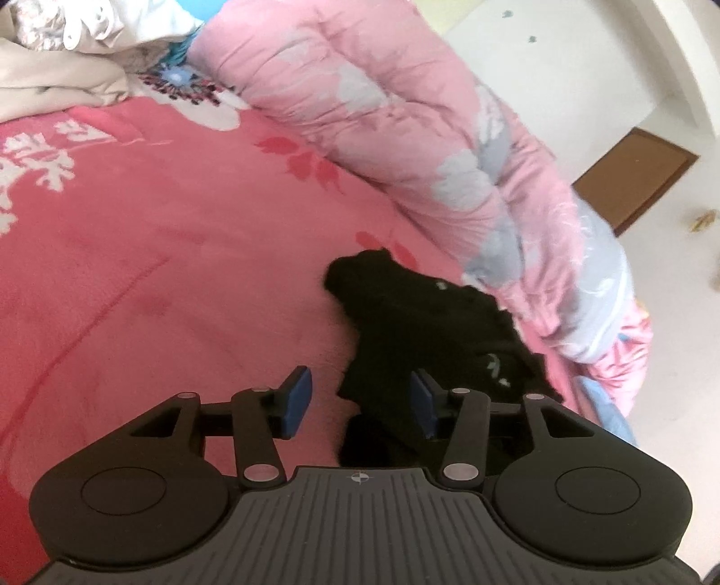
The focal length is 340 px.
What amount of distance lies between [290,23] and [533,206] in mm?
466

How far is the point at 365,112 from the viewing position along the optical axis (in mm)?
392

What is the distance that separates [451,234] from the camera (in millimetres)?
482

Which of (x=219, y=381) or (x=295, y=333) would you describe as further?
(x=295, y=333)

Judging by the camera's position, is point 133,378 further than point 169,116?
No

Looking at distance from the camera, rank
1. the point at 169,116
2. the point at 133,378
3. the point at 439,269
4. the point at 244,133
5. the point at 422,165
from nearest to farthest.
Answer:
the point at 133,378
the point at 169,116
the point at 244,133
the point at 422,165
the point at 439,269

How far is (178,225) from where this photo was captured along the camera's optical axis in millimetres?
182

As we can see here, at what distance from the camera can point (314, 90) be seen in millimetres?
341

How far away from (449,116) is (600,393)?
666 millimetres

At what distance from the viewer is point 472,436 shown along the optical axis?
75mm

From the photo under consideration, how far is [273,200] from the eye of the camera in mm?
284

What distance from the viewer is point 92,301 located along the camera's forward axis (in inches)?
4.55

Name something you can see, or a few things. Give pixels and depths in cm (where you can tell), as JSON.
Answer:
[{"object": "crumpled black cloth garment", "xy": [432, 324]}, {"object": "rolled pink-and-grey quilt", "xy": [405, 135], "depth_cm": 39.3}, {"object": "pink floral bedsheet", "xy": [158, 252], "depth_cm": 15.9}]

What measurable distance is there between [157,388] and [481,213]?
453 mm

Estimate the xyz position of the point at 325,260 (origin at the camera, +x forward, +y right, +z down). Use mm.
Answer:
(281, -30, -31)

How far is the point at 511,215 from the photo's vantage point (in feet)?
1.750

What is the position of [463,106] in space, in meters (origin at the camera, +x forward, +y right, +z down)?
(0.410, 0.145, -0.270)

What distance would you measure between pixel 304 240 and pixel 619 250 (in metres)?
0.632
